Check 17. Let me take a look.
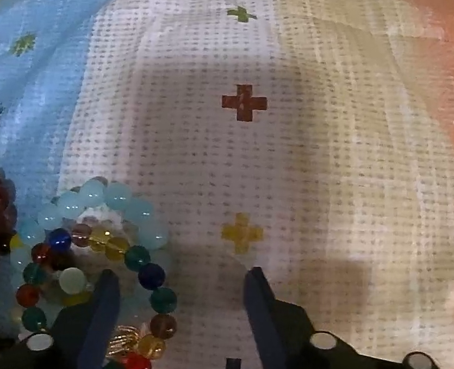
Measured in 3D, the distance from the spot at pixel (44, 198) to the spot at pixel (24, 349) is 8.7 cm.
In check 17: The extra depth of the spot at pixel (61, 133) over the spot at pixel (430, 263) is 2.3 cm.
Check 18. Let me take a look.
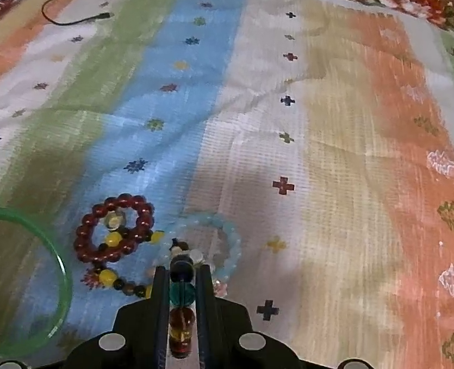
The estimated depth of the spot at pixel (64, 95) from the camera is 37.9 cm.
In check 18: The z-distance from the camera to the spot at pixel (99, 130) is 34.2 cm.
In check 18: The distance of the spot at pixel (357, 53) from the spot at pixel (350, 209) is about 28.1 cm.
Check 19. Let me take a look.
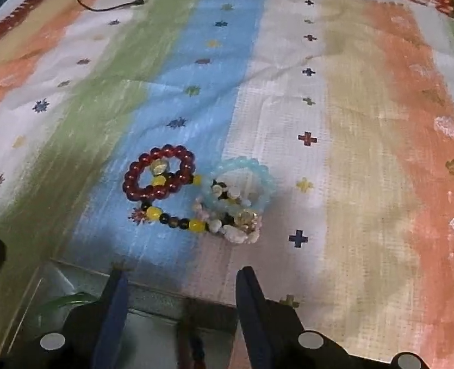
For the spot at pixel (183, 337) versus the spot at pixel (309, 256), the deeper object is the spot at pixel (309, 256).
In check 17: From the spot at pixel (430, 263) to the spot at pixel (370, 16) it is 14.1 cm.
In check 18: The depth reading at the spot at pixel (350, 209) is 29.2 cm.
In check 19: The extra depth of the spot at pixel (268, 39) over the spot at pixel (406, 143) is 12.4 cm.
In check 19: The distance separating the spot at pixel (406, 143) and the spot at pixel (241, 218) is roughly 21.4 cm.
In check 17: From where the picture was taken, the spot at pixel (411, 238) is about 12.8 cm away.
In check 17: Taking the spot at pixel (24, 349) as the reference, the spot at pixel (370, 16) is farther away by 10.6 cm.
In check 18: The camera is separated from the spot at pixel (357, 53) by 44.7 cm.
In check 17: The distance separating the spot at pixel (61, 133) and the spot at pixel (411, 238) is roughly 16.8 cm.
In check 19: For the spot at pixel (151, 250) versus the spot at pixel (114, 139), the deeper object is the spot at pixel (114, 139).
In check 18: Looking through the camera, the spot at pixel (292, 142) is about 33.5 cm away.
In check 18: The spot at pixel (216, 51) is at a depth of 43.3 cm.
